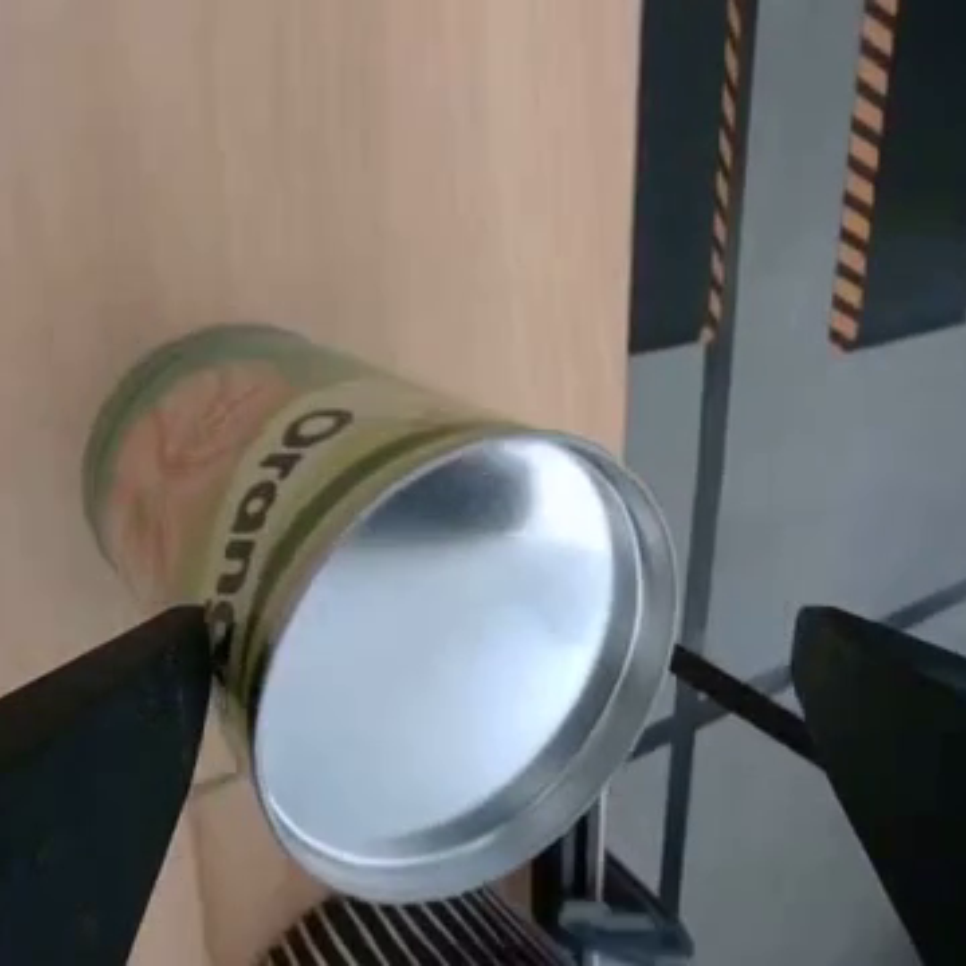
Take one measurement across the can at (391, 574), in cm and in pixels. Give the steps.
Actual size ≈ 5.8 cm
Endpoints: (219, 680), (599, 448)
Size in the image = √((599 - 219)² + (680 - 448)²) = 445 px
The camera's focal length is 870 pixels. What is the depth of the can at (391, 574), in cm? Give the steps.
Depth = focal length · actual size / size in the image = 870 · 5.8 / 445 = 11.3 cm
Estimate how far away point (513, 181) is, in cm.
21.1
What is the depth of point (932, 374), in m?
1.951
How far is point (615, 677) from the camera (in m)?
0.141
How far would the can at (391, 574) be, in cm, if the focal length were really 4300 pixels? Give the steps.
Depth = focal length · actual size / size in the image = 4300 · 5.8 / 445 = 56.0 cm
